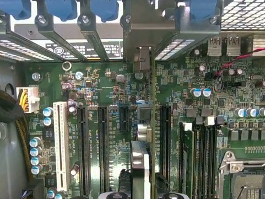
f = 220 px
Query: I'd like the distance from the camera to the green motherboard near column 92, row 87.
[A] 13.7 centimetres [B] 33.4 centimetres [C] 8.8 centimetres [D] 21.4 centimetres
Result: [D] 21.4 centimetres
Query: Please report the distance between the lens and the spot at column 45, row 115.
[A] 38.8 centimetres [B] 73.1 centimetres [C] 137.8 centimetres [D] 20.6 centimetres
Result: [D] 20.6 centimetres
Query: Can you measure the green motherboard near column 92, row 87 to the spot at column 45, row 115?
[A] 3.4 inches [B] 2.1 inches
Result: [B] 2.1 inches
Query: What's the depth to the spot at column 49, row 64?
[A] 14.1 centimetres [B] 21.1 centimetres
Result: [B] 21.1 centimetres
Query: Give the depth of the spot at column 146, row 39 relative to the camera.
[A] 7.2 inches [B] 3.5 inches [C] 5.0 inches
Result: [C] 5.0 inches
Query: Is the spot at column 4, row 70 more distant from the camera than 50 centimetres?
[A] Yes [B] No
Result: [B] No
